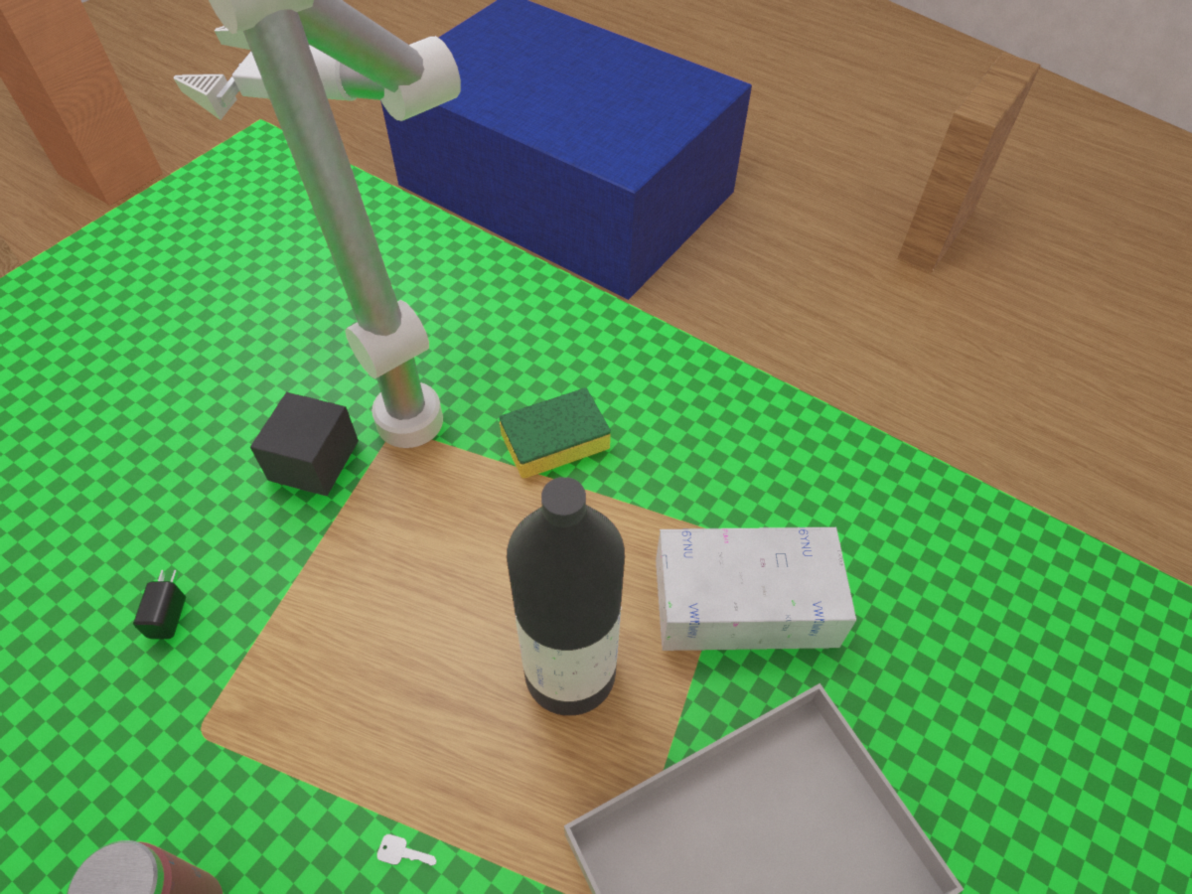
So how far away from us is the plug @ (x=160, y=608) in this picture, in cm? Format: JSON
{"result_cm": 80.8}
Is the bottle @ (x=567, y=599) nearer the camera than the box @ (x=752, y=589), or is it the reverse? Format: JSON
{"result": "bottle"}
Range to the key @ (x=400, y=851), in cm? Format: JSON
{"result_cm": 71.7}
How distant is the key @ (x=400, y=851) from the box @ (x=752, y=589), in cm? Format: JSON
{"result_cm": 38.3}
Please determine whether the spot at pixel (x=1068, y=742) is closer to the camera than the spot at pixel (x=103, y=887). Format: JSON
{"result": false}
